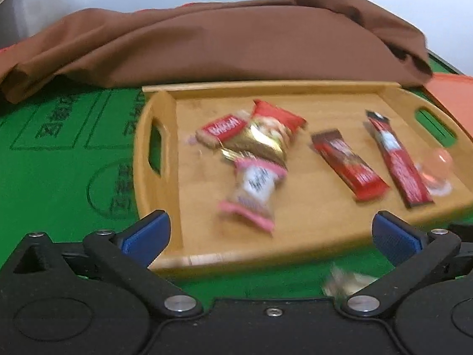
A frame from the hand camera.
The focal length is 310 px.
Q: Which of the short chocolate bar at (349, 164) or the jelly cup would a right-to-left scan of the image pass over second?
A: The short chocolate bar
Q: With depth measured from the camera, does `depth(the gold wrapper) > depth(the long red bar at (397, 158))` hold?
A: No
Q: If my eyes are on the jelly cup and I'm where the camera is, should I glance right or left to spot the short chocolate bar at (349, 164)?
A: Left
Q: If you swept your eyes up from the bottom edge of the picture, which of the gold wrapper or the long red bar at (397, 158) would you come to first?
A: The gold wrapper
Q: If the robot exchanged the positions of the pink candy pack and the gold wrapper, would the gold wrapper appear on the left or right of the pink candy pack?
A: Left
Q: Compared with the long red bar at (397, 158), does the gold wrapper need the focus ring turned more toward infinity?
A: No
